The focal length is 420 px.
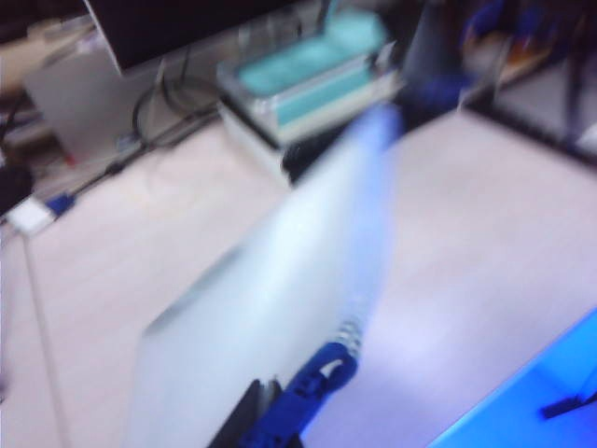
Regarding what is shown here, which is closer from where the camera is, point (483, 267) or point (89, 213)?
point (483, 267)

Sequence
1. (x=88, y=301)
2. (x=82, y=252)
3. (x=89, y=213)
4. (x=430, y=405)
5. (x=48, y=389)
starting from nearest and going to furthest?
(x=430, y=405) < (x=48, y=389) < (x=88, y=301) < (x=82, y=252) < (x=89, y=213)

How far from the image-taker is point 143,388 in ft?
1.252

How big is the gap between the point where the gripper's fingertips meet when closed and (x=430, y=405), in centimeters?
28.3

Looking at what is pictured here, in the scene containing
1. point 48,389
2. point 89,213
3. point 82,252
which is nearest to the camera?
point 48,389

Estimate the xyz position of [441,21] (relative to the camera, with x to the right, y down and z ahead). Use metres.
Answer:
(0.067, -0.101, 0.211)

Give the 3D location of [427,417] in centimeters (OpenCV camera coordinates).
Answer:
(9.4, 14.9, 32.9)

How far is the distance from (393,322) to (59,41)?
0.702m

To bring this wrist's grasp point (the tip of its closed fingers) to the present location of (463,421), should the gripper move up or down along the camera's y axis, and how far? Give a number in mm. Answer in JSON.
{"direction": "down", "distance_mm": 112}

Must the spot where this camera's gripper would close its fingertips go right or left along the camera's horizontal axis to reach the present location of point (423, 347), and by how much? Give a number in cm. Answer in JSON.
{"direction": "right", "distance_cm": 11.1}

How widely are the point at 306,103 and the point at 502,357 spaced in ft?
1.174

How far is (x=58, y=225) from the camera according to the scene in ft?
1.880

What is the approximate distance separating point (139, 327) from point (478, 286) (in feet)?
1.112

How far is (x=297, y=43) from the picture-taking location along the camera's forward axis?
2.086 feet

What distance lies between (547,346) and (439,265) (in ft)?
0.381

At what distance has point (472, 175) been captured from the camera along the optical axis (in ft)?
1.696

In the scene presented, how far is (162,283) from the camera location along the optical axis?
1.543 ft

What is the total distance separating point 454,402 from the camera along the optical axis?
33.4cm

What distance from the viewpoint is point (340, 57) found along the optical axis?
0.583 m

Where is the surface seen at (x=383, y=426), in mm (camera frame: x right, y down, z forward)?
(60, 156, 330)

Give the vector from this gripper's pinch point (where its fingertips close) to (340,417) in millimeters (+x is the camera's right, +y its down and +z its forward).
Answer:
(37, 116, 244)

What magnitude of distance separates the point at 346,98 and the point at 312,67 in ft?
0.214

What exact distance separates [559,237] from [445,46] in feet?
1.011

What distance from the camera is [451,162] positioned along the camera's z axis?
54.0cm

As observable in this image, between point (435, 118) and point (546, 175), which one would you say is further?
point (435, 118)

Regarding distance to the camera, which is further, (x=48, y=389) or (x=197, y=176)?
(x=197, y=176)

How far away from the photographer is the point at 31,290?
49.5 cm
